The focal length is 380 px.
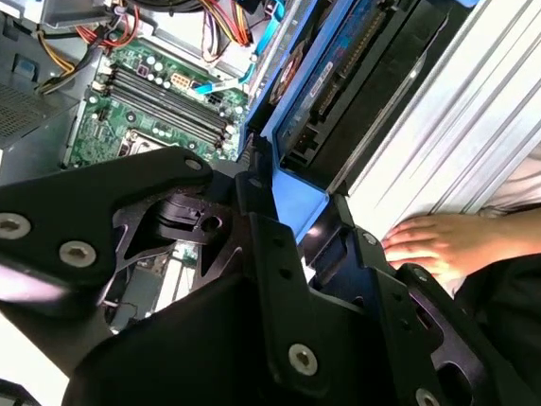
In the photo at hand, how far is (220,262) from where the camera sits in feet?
0.336

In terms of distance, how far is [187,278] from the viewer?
19.68 inches

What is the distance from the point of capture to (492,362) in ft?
0.307

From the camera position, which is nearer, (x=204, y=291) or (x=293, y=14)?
(x=204, y=291)

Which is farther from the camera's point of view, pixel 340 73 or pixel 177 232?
pixel 340 73

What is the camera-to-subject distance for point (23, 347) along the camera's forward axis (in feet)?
0.203

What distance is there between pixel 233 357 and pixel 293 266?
2.6cm

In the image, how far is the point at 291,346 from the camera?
0.067 metres

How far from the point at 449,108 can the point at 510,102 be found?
73 millimetres

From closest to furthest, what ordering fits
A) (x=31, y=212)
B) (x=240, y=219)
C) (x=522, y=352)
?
1. (x=31, y=212)
2. (x=240, y=219)
3. (x=522, y=352)

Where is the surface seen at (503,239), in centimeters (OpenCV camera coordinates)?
(30.7, 4.9, 48.8)

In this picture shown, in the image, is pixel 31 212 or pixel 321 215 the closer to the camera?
pixel 31 212

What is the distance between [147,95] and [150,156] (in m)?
0.339

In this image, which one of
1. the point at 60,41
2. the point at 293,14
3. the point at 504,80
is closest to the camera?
the point at 293,14

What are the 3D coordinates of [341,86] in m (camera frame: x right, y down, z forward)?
(0.025, -0.040, 0.129)

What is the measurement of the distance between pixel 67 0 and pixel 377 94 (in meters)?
0.260

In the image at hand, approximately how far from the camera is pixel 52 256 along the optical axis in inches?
2.53

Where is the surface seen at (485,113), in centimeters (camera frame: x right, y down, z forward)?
(26.3, -11.0, 45.3)

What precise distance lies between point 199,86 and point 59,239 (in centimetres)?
32.8

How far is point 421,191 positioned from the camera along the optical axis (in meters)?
0.504

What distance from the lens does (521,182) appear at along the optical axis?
2.558 ft

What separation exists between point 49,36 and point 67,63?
0.062 m

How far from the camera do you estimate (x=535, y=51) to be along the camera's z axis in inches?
16.54
